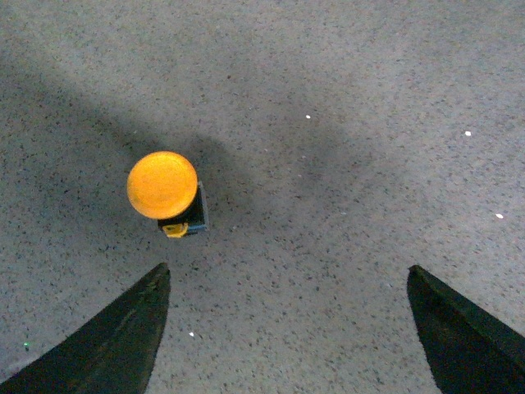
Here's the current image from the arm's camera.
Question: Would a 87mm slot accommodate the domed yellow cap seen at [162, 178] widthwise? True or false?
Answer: true

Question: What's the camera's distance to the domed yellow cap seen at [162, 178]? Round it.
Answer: 0.16m

